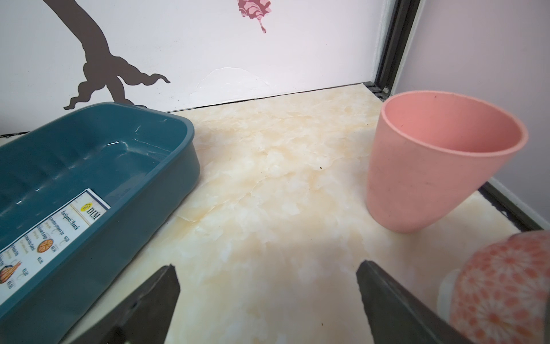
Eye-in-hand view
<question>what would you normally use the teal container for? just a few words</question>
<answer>holding or storing things</answer>
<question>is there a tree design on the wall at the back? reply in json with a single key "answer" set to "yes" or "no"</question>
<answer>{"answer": "yes"}</answer>
<question>Work out how far the spot at pixel (70,135) is from the camera's viewpoint. A rough figure will do. Write numbers in words.</question>
<answer>thirty centimetres</answer>
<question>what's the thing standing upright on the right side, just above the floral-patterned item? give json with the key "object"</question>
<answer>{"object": "pink cup"}</answer>
